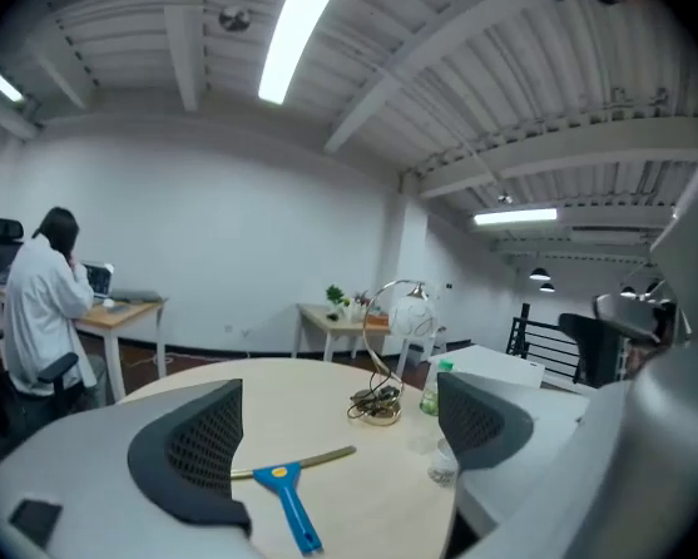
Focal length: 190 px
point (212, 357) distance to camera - 1.84 m
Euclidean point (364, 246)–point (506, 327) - 7.84 m
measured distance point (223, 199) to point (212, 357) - 1.85 m
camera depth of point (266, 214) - 2.06 m
